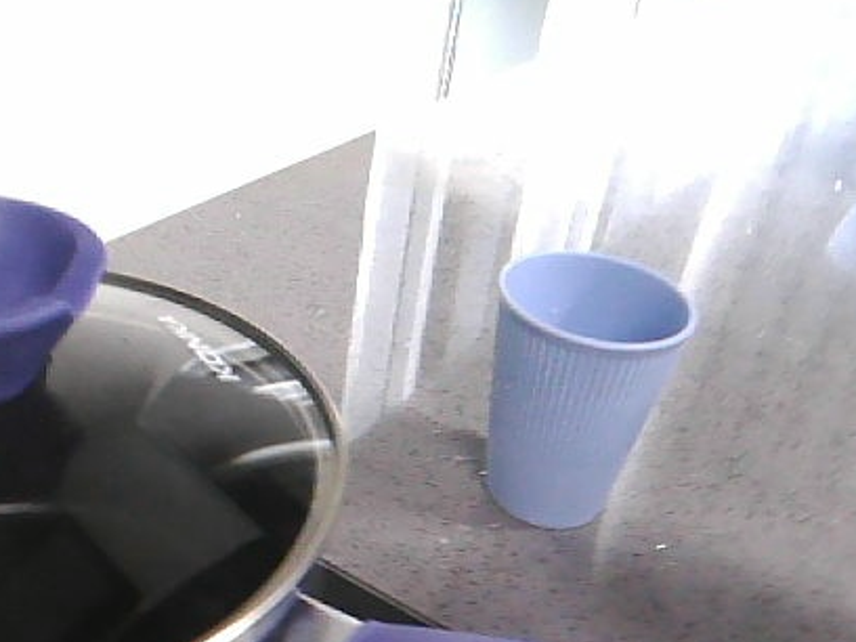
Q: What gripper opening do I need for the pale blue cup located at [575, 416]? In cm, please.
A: 6.6 centimeters
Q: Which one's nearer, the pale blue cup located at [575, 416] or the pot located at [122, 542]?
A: The pot
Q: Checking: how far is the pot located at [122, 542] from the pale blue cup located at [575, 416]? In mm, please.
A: 239 millimeters
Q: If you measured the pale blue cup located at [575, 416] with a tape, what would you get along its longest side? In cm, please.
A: 12.0 centimeters
